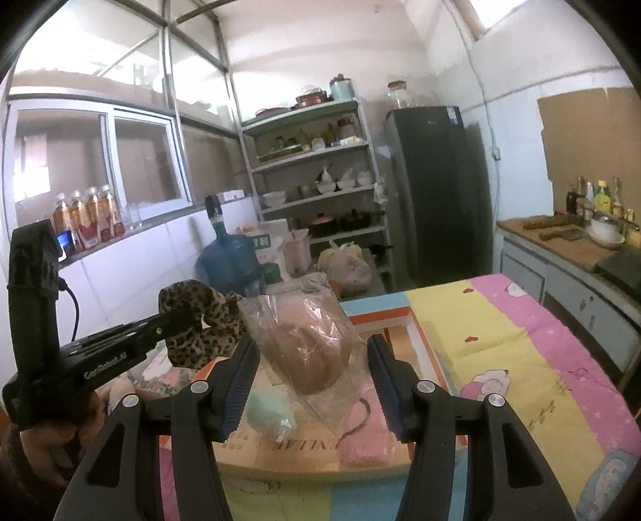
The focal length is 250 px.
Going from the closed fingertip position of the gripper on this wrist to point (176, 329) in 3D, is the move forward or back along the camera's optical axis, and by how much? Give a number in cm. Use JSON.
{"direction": "forward", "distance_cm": 4.1}

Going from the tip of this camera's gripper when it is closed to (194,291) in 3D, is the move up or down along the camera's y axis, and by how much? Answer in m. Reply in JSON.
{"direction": "up", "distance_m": 0.022}

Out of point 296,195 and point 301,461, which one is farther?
point 296,195

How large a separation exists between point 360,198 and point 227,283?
1.473 metres

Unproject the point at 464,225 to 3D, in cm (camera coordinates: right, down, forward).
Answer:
(117.0, -38.3, 167.3)

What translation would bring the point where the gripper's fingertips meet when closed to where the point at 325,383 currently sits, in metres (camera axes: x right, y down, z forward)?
(0.003, 0.014, -0.024)

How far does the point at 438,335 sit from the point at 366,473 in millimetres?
219

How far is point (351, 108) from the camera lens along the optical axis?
5.705 ft

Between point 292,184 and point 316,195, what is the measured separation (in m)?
0.335

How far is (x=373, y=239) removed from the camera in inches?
81.39

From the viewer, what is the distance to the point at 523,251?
724 mm

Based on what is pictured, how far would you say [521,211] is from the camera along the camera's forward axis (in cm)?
122.5

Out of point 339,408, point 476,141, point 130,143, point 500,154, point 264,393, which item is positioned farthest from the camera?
point 476,141

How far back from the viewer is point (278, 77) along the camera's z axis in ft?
5.948

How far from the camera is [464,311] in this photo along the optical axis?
332mm

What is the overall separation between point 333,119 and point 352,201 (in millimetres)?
805

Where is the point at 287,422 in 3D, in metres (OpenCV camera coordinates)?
(-0.028, 0.145, 0.209)

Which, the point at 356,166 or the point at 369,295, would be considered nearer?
the point at 369,295

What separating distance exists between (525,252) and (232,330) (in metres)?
1.038

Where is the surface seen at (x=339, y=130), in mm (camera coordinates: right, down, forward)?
(208, -1270, 1918)

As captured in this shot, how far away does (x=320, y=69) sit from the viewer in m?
1.754

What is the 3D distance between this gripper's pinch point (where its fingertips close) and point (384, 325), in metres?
0.239

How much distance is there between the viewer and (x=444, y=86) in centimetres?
158.6

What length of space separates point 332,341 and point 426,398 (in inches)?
2.02

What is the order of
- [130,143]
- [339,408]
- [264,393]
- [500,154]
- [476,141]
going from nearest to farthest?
[339,408], [264,393], [130,143], [500,154], [476,141]

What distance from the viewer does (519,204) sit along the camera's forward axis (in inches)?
48.90

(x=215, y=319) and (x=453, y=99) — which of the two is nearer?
(x=215, y=319)
